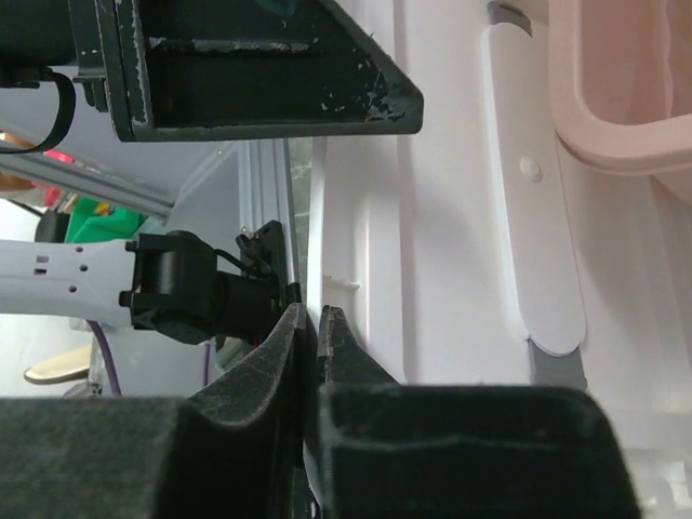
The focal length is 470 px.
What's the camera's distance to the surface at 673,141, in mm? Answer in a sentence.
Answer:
The distance between the lens and the surface at 673,141 is 135 millimetres.
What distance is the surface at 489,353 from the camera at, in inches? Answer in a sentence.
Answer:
The distance from the camera to the surface at 489,353 is 6.9 inches.
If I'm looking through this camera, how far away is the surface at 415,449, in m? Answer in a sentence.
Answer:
Along the camera's viewing axis, the surface at 415,449 is 0.032 metres out.
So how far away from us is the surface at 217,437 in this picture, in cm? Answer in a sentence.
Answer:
The distance between the lens and the surface at 217,437 is 4.3 centimetres.
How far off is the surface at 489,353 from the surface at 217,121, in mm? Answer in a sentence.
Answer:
The surface at 489,353 lies at a distance from the surface at 217,121 of about 123 millimetres.
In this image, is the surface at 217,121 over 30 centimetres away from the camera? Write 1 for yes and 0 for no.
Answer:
0
